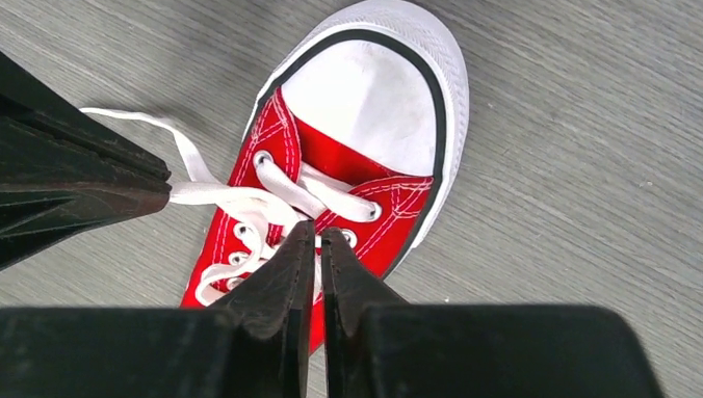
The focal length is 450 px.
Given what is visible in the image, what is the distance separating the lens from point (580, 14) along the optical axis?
175mm

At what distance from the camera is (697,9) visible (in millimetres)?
169

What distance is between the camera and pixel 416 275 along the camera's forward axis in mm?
236

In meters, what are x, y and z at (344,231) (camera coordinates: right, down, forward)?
(-0.003, 0.013, 0.183)

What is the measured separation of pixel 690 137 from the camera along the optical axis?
0.612ft

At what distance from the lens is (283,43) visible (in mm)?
200

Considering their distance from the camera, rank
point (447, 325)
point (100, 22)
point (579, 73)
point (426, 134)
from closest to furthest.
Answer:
point (447, 325) < point (426, 134) < point (579, 73) < point (100, 22)

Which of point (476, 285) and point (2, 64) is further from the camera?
point (476, 285)

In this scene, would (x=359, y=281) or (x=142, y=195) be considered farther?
(x=142, y=195)

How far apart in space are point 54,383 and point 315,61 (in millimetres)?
143

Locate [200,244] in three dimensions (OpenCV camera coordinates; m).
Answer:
(-0.088, 0.026, 0.256)

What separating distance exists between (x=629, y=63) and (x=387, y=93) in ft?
0.331

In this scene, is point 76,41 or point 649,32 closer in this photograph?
point 649,32

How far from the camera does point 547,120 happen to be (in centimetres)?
19.4

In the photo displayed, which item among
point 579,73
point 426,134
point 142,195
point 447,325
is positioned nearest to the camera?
point 447,325

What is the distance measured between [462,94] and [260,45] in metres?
0.096

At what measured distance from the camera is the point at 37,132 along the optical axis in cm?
9.8

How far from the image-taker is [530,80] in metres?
0.188

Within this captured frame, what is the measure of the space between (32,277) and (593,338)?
354 millimetres

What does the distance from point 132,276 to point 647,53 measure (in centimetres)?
29.1

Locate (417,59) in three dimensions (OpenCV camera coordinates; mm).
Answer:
(22, -47, 150)

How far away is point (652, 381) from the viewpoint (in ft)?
0.107

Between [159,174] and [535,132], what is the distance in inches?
6.02
